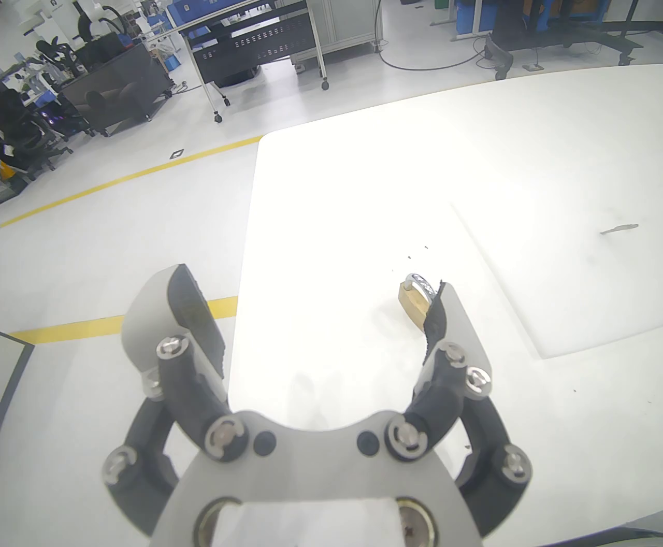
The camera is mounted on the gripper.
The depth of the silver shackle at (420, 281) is 192 millimetres.
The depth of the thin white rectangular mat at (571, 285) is 222 millimetres.
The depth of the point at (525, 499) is 160 millimetres.
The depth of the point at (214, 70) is 2042 millimetres.
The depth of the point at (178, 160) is 2019 millimetres.
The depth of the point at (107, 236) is 1635 millimetres.
